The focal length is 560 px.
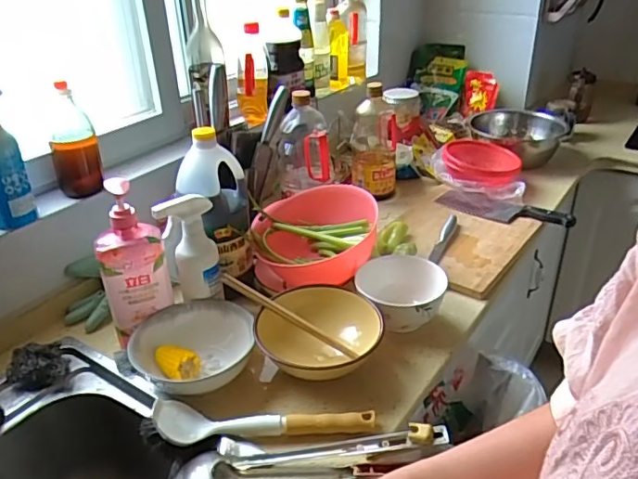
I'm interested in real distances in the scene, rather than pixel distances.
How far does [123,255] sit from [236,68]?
536 millimetres

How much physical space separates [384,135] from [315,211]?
334mm

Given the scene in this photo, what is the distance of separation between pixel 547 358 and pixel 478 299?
3.465 ft

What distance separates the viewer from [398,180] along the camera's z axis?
1.276 meters

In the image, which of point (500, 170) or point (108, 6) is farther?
point (500, 170)

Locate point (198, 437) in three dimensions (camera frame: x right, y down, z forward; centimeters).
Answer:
(-14.5, 24.0, 67.3)

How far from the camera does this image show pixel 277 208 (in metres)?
0.979

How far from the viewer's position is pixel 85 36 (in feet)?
3.018

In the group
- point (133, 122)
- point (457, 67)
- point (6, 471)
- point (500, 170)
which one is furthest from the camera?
point (457, 67)

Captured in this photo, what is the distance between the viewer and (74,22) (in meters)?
0.904

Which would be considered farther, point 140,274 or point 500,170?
point 500,170

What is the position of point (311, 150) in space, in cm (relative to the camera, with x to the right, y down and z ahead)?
(-1.5, -17.0, 106.7)

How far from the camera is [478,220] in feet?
3.674

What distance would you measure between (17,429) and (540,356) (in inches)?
62.00

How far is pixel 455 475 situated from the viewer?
1.226 feet

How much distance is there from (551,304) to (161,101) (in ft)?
4.547

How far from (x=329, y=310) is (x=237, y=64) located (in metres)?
0.581

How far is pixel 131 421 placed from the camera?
2.595 ft

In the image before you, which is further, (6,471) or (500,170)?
(500,170)

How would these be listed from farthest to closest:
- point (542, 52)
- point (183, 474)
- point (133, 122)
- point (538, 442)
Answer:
point (542, 52) → point (133, 122) → point (183, 474) → point (538, 442)

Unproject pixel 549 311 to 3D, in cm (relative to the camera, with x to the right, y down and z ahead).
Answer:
(74.6, 23.3, 180.1)

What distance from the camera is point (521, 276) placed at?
4.233 ft

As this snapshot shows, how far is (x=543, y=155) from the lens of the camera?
52.93 inches
